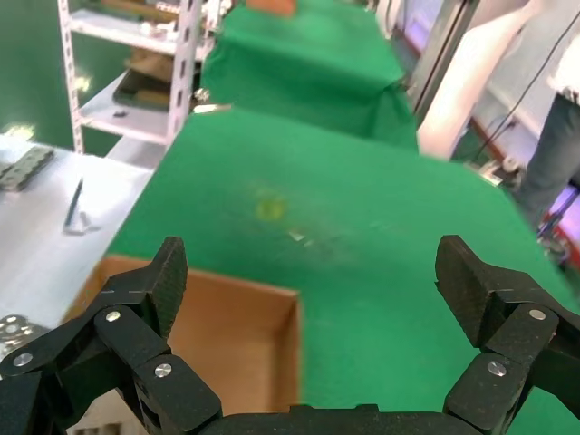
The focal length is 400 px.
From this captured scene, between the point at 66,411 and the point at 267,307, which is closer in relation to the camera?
the point at 66,411

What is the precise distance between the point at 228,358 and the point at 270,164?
0.275 metres

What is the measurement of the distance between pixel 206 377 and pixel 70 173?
434 millimetres

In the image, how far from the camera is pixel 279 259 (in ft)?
1.330

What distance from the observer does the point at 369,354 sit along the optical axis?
34.9 cm

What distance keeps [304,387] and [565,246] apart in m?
2.255

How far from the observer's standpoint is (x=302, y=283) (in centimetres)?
39.0

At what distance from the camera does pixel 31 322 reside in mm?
409

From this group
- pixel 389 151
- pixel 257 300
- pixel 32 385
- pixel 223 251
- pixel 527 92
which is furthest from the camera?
pixel 527 92

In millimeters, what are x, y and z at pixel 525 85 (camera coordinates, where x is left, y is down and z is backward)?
(-1791, -1006, -3029)

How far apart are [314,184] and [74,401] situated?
0.431 m

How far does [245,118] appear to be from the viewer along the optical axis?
590 mm

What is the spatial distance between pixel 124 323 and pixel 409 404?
0.291 meters

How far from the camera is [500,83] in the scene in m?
3.236

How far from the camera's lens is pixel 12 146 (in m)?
0.591

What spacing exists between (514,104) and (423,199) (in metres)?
3.093

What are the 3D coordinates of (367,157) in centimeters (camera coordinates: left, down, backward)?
(-11.4, -8.9, -58.8)

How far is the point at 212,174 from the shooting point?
1.575 ft

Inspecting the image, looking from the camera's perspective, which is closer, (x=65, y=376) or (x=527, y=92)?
(x=65, y=376)

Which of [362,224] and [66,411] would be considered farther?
[362,224]

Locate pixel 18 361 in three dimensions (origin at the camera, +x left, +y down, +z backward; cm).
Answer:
(6.5, 3.4, -9.1)

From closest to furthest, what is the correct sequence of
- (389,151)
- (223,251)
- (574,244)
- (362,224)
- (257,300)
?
(257,300), (223,251), (362,224), (389,151), (574,244)

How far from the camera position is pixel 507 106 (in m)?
3.104
